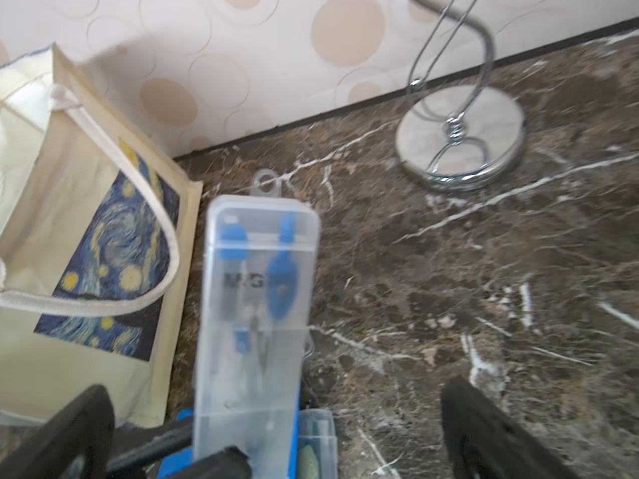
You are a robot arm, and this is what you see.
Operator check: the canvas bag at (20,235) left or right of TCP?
For the canvas bag at (20,235), it's left.
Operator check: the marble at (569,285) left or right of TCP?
For the marble at (569,285), it's right.
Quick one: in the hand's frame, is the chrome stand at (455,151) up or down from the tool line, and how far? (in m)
It's 0.036 meters down.
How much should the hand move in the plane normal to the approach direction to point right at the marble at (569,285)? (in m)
The gripper should go 0.268 meters right and 0.110 meters down.
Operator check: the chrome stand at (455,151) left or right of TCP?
For the chrome stand at (455,151), it's right.
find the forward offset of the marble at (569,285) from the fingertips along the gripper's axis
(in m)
Close to 0.186 meters.
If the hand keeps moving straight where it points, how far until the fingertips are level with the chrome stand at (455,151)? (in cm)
32.6 centimeters from the fingertips.
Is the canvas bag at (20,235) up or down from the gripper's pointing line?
Move the gripper down.
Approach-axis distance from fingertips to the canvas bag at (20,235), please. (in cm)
That'd be 17.6 centimeters.
